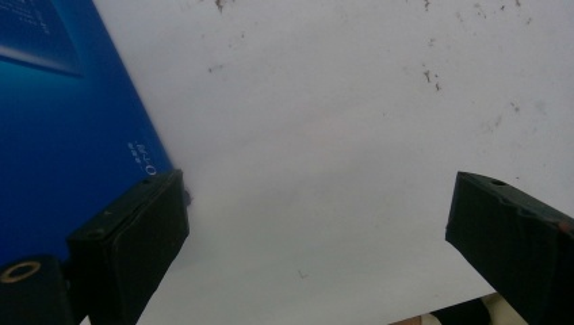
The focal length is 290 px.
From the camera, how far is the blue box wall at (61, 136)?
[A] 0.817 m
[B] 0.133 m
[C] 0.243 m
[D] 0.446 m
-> B
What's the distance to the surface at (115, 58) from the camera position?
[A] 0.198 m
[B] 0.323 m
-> A
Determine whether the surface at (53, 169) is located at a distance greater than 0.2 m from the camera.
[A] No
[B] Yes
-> A
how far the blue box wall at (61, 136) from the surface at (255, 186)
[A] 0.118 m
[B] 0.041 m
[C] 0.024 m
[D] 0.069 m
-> A
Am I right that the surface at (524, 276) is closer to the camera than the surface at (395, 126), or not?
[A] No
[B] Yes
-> B
